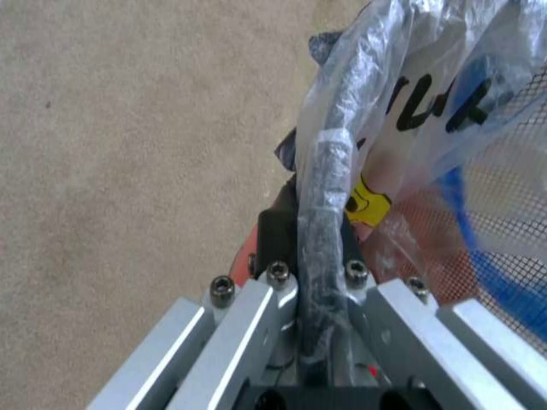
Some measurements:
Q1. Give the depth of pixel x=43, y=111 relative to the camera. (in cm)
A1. About 43.2cm.

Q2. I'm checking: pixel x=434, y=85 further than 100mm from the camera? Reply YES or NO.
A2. YES

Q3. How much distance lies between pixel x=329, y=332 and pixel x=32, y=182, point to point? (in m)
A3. I get 0.483m.

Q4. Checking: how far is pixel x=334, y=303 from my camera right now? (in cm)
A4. About 9.0cm from the camera.

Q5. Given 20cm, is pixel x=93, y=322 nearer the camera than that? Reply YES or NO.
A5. NO

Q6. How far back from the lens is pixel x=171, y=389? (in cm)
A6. Pixel x=171, y=389 sits about 7.0cm away.

